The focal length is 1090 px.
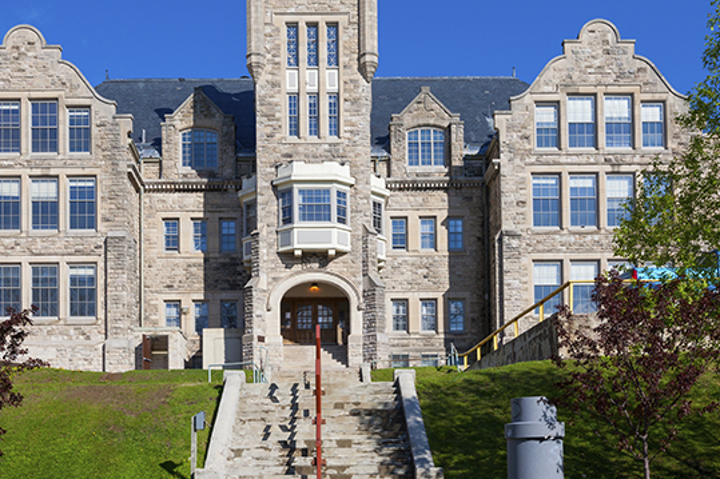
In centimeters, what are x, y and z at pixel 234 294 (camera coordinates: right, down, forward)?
(-522, 228, 4523)

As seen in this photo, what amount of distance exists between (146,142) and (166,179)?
255cm

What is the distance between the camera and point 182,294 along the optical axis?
45.1 metres

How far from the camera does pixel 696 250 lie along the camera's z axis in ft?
74.0

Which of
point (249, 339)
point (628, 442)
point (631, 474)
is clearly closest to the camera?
point (628, 442)

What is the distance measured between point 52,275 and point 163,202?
5.89m

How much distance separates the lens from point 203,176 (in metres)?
45.6

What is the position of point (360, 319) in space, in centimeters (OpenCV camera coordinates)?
(0, 302, 4121)

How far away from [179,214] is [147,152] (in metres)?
3.06

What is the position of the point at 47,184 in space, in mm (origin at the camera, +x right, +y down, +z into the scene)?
(-12266, -2145, 42323)

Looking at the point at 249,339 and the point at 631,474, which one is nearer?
the point at 631,474

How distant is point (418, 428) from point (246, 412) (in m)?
4.55

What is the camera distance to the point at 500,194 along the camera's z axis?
42.8 meters

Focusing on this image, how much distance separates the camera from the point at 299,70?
4231cm

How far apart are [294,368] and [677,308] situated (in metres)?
24.5

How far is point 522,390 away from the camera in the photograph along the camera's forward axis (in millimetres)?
27366

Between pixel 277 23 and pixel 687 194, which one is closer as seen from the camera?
pixel 687 194

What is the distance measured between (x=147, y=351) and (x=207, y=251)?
5.24 metres

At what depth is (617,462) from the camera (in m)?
23.3

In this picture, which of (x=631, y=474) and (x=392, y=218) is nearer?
(x=631, y=474)

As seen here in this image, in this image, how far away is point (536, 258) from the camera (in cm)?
4268

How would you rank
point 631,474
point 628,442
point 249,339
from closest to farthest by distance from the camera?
point 628,442, point 631,474, point 249,339

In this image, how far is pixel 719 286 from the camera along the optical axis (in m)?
19.5
